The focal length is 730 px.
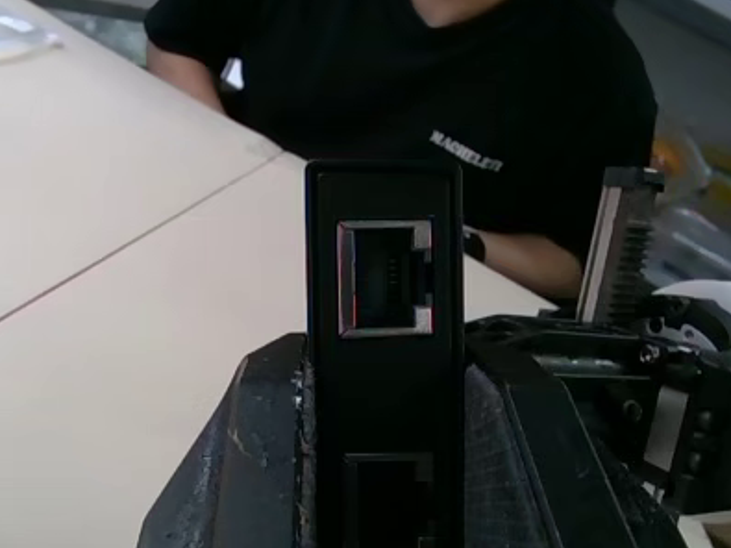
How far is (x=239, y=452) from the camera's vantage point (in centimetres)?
6.7

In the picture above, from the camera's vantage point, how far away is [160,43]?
844mm

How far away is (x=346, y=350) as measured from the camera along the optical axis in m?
0.089

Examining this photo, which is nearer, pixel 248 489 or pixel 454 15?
pixel 248 489

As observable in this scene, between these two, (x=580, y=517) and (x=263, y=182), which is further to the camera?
(x=263, y=182)

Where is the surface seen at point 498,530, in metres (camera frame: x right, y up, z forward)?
(0.013, -0.026, 0.073)

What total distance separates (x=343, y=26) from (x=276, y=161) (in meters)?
0.191

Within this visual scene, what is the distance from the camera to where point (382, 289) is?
0.299 ft

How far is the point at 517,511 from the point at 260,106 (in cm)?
80.2

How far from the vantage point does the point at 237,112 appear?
0.845 meters

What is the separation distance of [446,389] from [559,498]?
26mm

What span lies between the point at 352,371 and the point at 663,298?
0.138 m

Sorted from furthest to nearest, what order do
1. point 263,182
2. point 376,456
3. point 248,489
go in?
point 263,182
point 376,456
point 248,489

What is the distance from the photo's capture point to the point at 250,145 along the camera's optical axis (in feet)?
2.377

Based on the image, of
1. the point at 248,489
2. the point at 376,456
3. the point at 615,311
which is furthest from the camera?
the point at 615,311

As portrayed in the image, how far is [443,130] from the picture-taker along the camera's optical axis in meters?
0.817

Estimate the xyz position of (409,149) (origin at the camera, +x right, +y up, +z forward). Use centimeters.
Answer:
(4.8, 13.8, 82.1)

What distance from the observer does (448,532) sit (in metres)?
0.088

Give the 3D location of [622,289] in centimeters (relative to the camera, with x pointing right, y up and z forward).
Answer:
(6.9, -0.4, 20.1)

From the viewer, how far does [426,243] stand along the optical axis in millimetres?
93

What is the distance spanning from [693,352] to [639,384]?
0.014 meters

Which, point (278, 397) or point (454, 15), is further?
point (454, 15)

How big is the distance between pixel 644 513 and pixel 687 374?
112mm
